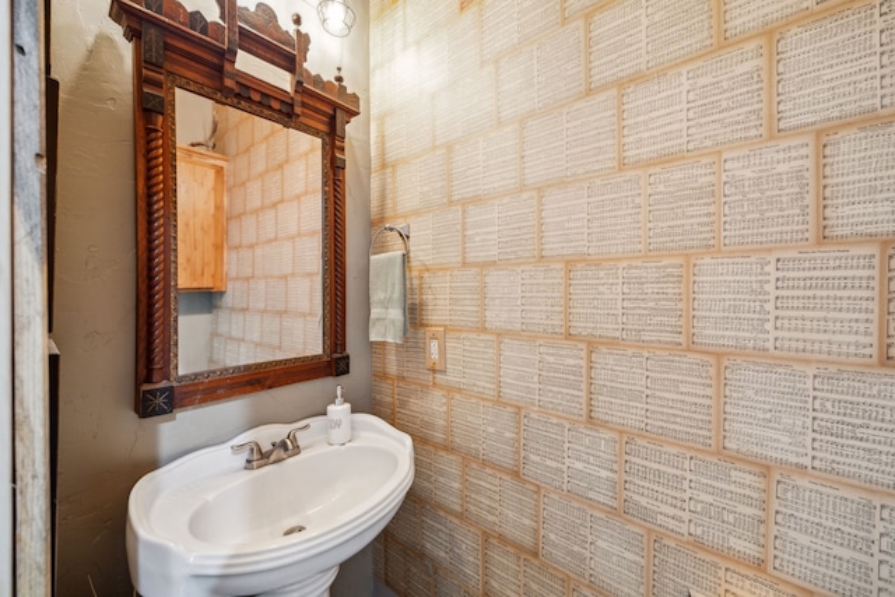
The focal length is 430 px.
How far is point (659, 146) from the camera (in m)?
0.911
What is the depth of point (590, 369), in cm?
100.6
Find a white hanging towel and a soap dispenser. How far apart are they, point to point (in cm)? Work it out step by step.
White hanging towel: at (388, 298), depth: about 134.8 cm
Soap dispenser: at (339, 420), depth: about 127.0 cm
Offset across the image: about 38.4 cm
Depth offset = 134.8 - 127.0 = 7.8 cm
Total distance = sqrt(offset across the image^2 + depth offset^2) = sqrt(38.4^2 + 7.8^2) = 39.2 cm
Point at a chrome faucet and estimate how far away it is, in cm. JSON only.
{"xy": [274, 450], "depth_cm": 115.6}
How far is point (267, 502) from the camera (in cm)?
111.9
